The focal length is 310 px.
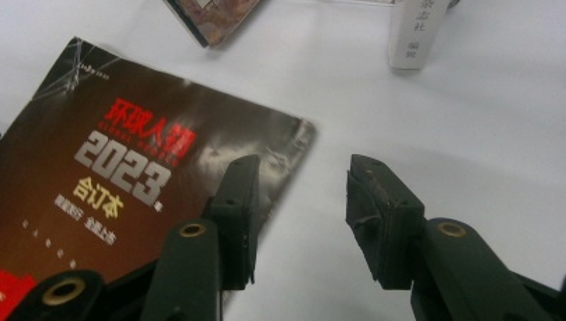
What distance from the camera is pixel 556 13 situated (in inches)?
6.21

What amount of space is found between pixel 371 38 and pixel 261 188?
0.11 metres

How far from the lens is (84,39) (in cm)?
25.4

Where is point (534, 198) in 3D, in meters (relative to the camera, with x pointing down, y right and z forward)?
(0.016, 0.106, 0.130)

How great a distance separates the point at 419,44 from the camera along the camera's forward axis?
14.7 centimetres

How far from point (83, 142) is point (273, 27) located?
0.503 ft

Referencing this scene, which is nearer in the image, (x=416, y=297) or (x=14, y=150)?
(x=416, y=297)

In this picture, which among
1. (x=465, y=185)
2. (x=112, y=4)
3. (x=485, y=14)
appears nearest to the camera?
(x=465, y=185)

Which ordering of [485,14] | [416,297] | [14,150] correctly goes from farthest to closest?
[14,150] > [485,14] > [416,297]

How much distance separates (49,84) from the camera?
0.792ft

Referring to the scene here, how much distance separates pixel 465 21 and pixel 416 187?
10.1cm

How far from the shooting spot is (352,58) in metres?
0.18

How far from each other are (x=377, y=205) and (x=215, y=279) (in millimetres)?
43

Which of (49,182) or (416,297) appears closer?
(416,297)

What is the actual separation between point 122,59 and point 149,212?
0.421 feet

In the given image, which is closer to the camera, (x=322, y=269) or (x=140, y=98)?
(x=322, y=269)

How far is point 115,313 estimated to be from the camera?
59 millimetres

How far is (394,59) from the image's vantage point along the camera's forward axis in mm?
161

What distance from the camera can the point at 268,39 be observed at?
0.20m

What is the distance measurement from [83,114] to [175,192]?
10.9 cm

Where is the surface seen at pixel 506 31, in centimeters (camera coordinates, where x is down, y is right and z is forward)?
(-6.8, 11.7, 16.1)

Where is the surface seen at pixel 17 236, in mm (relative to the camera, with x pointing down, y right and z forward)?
(49, -172, 192)

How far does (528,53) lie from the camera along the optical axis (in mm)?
153
